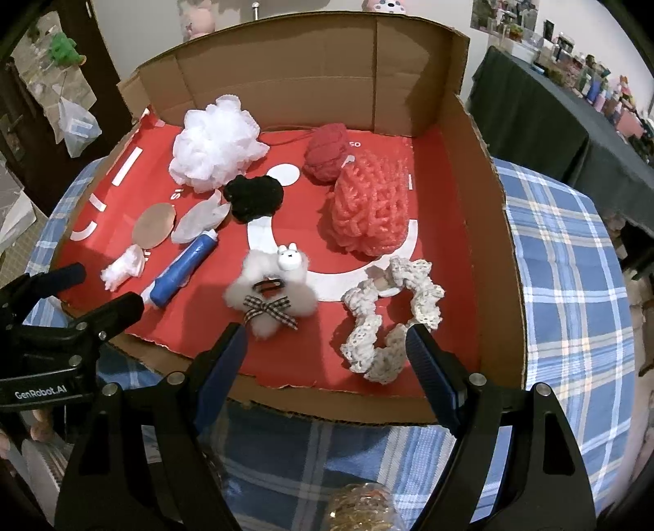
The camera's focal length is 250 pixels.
Question: what depth is point [249, 422] at
(Unit: centimetres) Number only.
Answer: 13.0

Question: what depth is the checked bow located at [272, 292] at
(Unit: centimetres) Number only.
Answer: 15.9

Question: what depth is the dark red knitted ball located at [327, 157] at
(Unit: centimetres) Number only.
Answer: 20.1

Question: what depth is the black fuzzy puff located at [256, 198] at
(Unit: centimetres) Number only.
Answer: 18.3

Question: what depth is the cream crocheted scrunchie located at [390, 317] at
(Unit: centimetres) Number only.
Answer: 15.8

